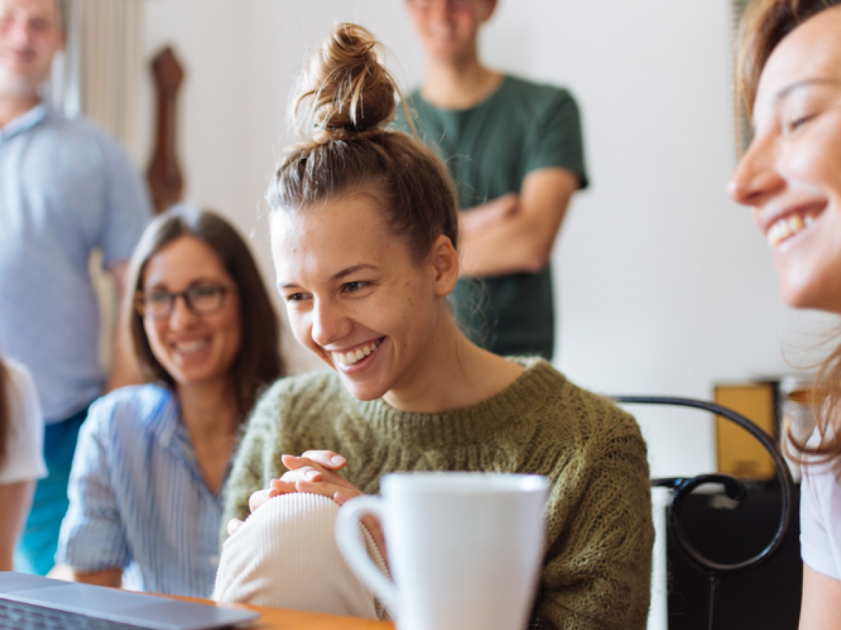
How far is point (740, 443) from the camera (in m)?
2.484
